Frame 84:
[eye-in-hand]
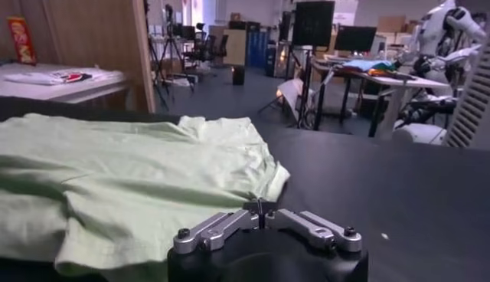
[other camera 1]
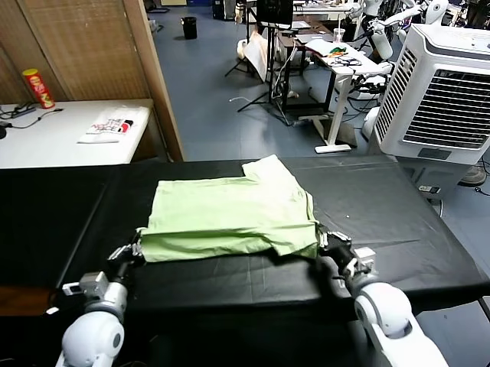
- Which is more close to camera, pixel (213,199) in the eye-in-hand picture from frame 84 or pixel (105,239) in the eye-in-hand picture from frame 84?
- pixel (105,239) in the eye-in-hand picture from frame 84
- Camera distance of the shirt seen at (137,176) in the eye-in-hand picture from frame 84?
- 33.2cm
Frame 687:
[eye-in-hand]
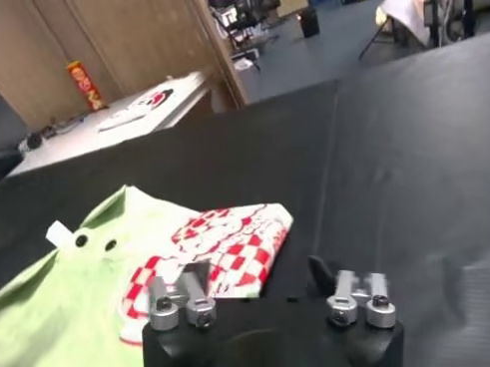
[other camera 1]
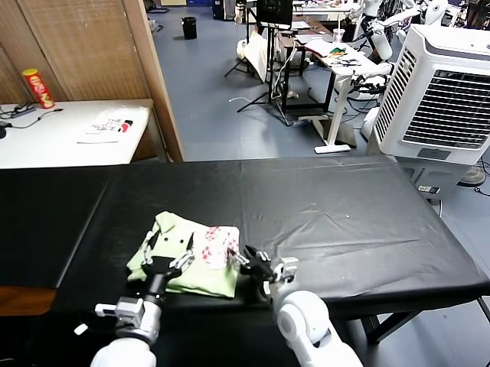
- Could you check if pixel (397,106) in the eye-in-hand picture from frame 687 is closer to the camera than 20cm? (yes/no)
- no
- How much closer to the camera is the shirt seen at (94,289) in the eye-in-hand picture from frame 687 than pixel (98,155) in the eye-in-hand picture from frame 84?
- 9.1cm
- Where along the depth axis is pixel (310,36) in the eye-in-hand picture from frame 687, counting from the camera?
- 476.5cm
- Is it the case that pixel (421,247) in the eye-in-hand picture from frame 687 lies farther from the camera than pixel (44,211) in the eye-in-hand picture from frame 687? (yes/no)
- no
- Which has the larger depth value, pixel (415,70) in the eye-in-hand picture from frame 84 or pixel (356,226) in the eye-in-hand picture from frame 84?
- pixel (415,70) in the eye-in-hand picture from frame 84
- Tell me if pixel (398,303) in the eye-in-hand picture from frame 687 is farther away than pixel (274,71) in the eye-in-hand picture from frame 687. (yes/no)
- no
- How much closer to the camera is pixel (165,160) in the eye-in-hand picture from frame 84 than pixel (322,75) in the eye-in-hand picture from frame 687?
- 278.6cm
